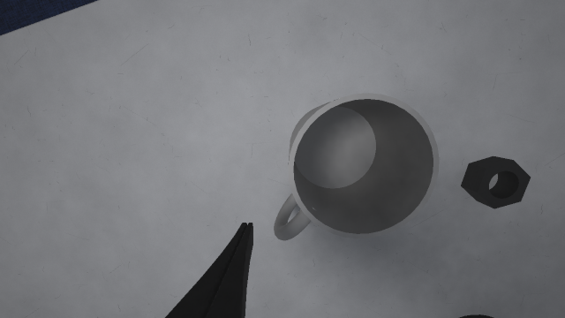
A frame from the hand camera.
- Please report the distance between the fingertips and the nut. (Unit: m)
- 0.234 metres
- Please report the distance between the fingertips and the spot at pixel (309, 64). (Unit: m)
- 0.152 metres
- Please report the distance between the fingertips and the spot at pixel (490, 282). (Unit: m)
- 0.267 metres
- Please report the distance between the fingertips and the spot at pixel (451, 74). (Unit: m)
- 0.216 metres
